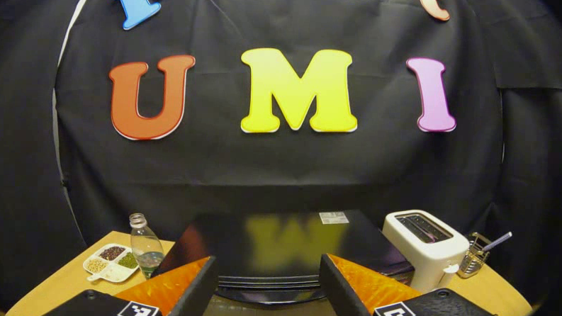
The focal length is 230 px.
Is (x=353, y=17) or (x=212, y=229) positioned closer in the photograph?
(x=212, y=229)

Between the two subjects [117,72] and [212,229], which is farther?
[117,72]

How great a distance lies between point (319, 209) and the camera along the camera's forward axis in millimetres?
614

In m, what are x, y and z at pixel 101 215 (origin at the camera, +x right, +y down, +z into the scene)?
(-0.609, 0.218, 0.566)

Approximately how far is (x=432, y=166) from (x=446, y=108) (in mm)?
232

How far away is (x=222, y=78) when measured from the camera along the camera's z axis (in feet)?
1.88

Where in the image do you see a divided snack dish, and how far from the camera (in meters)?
(108, 261), 0.352 meters

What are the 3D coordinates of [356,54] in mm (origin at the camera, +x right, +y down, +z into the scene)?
(233, -357, 596)

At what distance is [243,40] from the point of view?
1.855ft

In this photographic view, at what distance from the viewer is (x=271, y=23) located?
1.859 feet

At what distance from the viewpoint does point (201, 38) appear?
55.0cm

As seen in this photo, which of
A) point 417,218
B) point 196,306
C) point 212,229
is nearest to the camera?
point 196,306

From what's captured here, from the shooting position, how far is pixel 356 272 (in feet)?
0.36

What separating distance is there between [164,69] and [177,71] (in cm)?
4.8

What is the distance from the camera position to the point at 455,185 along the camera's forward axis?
63.2cm

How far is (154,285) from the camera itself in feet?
0.28

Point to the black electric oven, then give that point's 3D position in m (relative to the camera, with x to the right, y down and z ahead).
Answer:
[276,239], at (-0.006, 0.125, 0.285)

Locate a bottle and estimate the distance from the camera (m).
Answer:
(146,249), 0.300 m

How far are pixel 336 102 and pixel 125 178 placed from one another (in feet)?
2.20

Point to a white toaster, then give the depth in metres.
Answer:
(424, 243), 0.286 metres

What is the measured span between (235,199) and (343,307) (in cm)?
53.5
